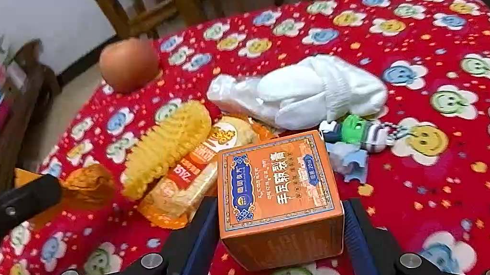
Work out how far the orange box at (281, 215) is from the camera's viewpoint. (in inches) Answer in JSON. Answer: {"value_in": 4.1}
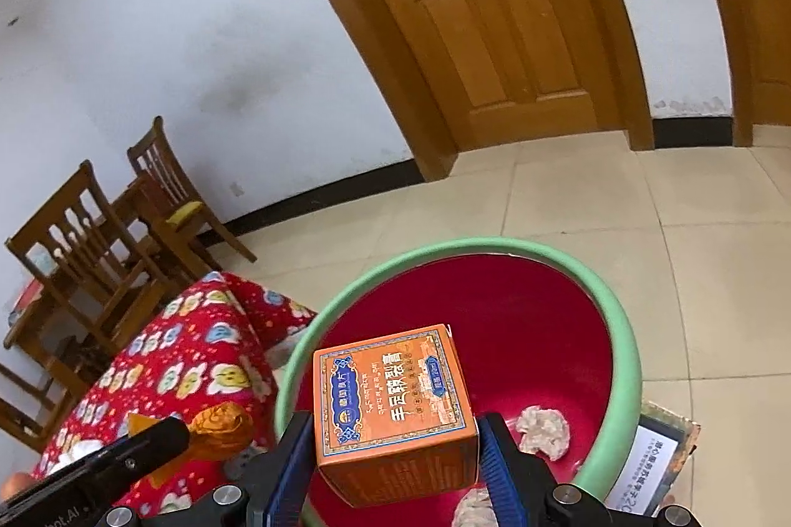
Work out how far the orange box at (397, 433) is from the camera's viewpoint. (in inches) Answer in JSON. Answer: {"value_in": 4.1}
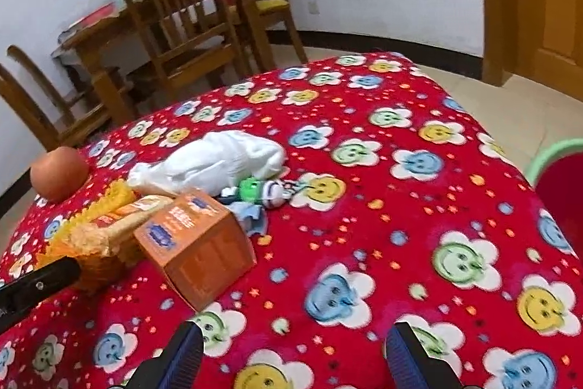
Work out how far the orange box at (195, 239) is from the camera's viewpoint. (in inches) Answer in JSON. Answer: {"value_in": 6.4}
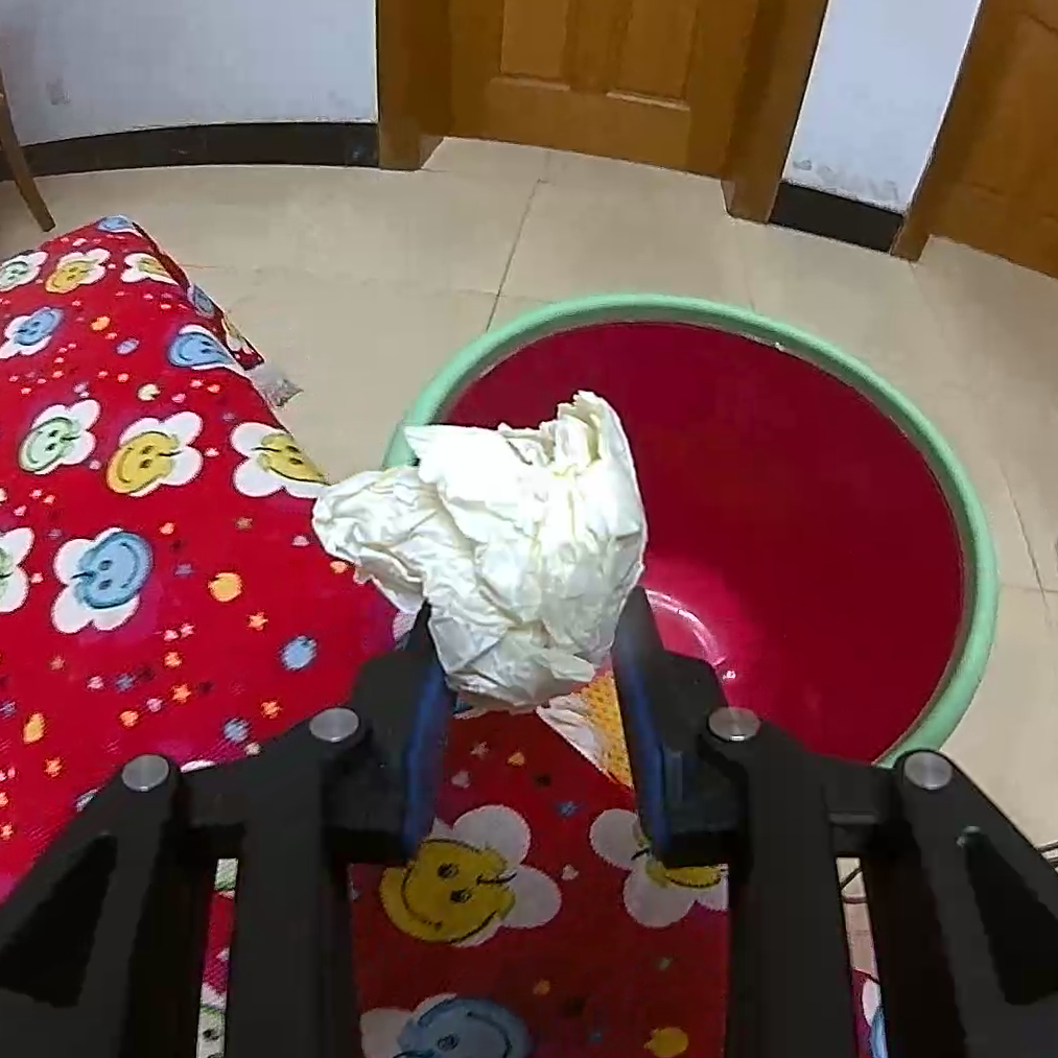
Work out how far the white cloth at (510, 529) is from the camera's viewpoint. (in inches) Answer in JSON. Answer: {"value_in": 3.9}
